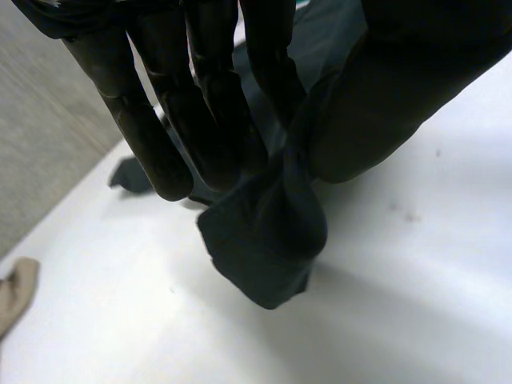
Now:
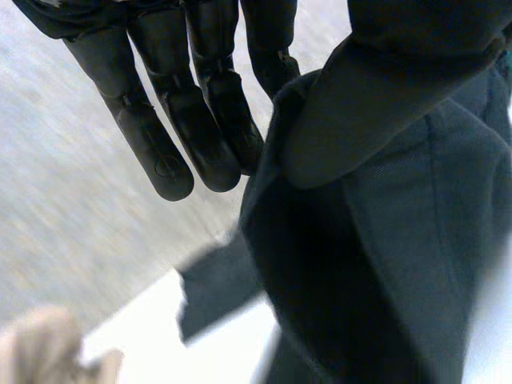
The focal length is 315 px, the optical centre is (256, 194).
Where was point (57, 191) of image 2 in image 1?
out of view
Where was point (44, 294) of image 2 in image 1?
out of view
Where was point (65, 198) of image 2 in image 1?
out of view
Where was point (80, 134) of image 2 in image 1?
out of view
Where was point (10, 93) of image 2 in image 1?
out of view
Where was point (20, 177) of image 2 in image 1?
out of view
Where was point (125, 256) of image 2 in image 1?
[20, 188]
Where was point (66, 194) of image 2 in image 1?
out of view
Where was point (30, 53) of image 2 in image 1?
out of view
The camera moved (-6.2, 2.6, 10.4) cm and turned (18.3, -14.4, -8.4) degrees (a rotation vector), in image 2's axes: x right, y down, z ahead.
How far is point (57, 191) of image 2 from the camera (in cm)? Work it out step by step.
In image 1: out of view, so can't triangulate
Estimated depth ≈ 54.4 cm
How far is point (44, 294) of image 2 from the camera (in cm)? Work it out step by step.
In image 1: out of view, so can't triangulate
Estimated depth ≈ 52.9 cm
